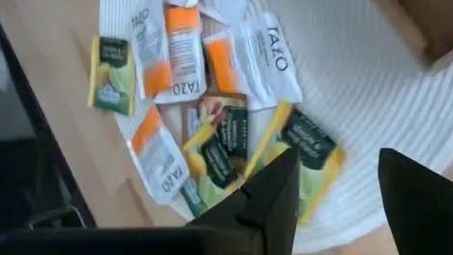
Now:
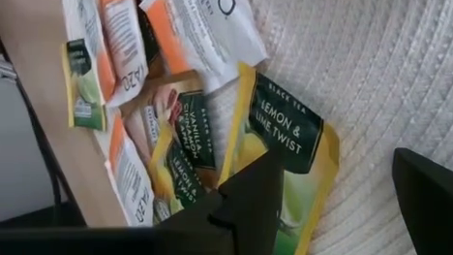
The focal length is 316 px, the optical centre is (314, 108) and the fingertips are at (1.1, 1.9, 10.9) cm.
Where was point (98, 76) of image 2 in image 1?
[143, 76]
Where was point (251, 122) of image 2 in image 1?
[283, 135]
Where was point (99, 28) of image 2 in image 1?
[163, 46]
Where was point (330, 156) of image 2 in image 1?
[337, 162]
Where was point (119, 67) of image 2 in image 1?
[173, 77]
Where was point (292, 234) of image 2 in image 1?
[304, 204]
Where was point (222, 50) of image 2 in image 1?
[268, 87]
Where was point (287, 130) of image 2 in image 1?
[311, 144]
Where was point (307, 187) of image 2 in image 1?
[318, 177]
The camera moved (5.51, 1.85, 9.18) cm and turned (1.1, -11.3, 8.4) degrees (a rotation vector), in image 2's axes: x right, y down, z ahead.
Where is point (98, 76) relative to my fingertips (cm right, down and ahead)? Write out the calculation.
Same point in image 1: (143, 76)
Lens distortion: small
Without the rotation = (143, 76) rotated by (-1.1, 11.3, -8.4) degrees = (215, 103)
Shift in x = 215 − 98 = 117 px
Pixels from centre = 215 − 314 = -99 px
Depth = (focal length × move right − pixels from centre × move ahead) / shift = (316 × 5.51 − (-99) × 9.18) / 117 = (1741.16 − (-908.82)) / 117 = 2649.98 / 117 = 22.6 cm
Right of the camera ≈ -15.7 cm
Down from the camera ≈ -2.3 cm
From the fingertips = (right, down, depth) − fingertips = (-15.7, -2.3, 22.6) − (1.1, 1.9, 10.9) = (-16.8, -4.2, 11.7) cm
Would the fingertips close on that exact spot? no
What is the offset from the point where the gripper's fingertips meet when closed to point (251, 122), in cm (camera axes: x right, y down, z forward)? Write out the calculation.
Same point in image 1: (283, 135)
Lens distortion: small
Without the rotation = (283, 135) rotated by (-1.1, 11.3, -8.4) degrees = (350, 141)
Shift in x = 350 − 251 = 99 px
Pixels from centre = 350 − 314 = 36 px
Depth = (focal length × move right − pixels from centre × move ahead) / shift = (316 × 5.51 − 36 × 9.18) / 99 = (1741.16 − 330.48) / 99 = 1410.68 / 99 = 14.2 cm
Right of the camera = (x − centre x) × depth / focal length = (251 − 314) × 14.2 / 316 = -2.8 cm
Down from the camera = (y − centre y) × depth / focal length = (122 − 108) × 14.2 / 316 = 0.6 cm
From the fingertips = (right, down, depth) − fingertips = (-2.8, 0.6, 14.2) − (1.1, 1.9, 10.9) = (-3.9, -1.3, 3.3) cm
Would the fingertips close on that exact spot? no
